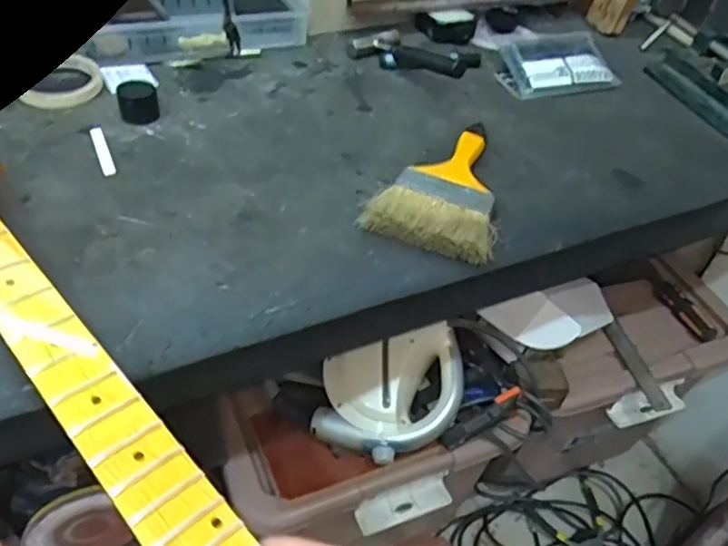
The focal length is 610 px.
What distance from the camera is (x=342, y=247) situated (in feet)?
1.825

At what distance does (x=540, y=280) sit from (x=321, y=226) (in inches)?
9.45

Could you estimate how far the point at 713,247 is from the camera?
108.1 cm

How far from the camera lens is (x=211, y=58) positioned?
0.781m

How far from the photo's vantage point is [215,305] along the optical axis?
486 mm

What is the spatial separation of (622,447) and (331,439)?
0.807 meters

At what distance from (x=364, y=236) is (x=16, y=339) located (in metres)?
0.290

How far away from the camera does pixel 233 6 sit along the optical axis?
0.866 meters

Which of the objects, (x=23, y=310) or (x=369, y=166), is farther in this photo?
(x=369, y=166)

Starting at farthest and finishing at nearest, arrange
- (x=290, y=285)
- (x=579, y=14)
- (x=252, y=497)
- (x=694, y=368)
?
(x=579, y=14) > (x=694, y=368) > (x=252, y=497) > (x=290, y=285)

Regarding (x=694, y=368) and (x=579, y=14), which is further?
(x=579, y=14)

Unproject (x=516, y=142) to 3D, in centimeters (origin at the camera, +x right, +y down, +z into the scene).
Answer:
(17.9, -15.3, 71.3)

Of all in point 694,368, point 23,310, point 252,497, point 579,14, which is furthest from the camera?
point 579,14

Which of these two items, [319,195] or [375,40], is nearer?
[319,195]

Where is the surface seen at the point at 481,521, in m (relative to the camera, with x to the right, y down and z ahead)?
(0.227, 0.478, 1.170)

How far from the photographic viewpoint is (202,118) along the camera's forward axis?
0.677 metres

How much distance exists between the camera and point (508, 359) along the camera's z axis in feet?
2.986

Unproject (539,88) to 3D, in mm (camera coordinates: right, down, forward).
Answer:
(230, -242, 796)

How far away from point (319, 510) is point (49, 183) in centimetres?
47.7

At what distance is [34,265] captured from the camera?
1.456ft

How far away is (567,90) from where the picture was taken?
2.611 ft

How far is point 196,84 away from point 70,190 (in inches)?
9.25

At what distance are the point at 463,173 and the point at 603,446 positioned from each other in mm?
910
